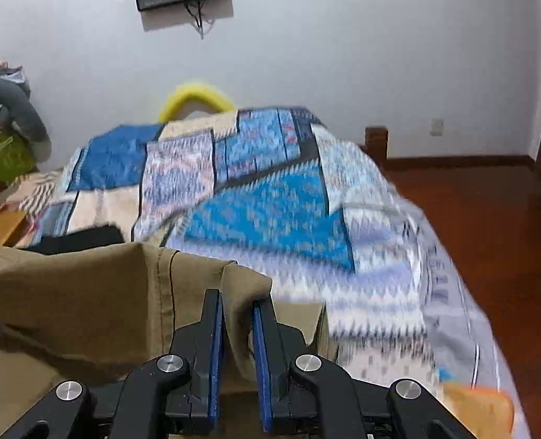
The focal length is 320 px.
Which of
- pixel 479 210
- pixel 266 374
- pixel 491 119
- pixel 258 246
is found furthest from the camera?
pixel 491 119

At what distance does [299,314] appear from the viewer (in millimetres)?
358

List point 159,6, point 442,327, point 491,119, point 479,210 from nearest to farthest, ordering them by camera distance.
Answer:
point 442,327 < point 159,6 < point 479,210 < point 491,119

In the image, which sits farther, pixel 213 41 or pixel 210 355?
pixel 213 41

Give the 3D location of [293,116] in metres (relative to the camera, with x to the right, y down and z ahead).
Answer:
(0.055, -0.231, 0.708)

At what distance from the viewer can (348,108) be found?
1.505 meters

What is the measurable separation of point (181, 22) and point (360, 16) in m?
0.810

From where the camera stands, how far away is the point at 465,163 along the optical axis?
1704mm

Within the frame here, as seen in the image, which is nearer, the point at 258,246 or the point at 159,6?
the point at 258,246

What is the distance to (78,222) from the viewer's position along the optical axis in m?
0.615

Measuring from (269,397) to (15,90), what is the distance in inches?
71.44

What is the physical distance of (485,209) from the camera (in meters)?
1.404

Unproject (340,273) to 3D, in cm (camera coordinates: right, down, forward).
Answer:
(9.7, 7.3, 43.6)

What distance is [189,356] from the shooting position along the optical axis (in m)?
0.081

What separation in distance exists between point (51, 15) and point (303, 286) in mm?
1684

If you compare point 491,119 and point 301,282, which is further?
point 491,119

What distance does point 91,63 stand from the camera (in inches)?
49.85

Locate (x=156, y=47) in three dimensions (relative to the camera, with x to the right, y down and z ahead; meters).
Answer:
(-0.500, -0.793, 1.269)

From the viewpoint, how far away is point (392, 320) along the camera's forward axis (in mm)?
370

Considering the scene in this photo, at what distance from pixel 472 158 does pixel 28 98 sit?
2572 mm

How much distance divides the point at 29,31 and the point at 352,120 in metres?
1.739

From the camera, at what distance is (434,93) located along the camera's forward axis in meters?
1.464

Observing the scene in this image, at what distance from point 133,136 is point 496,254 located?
4.771 feet
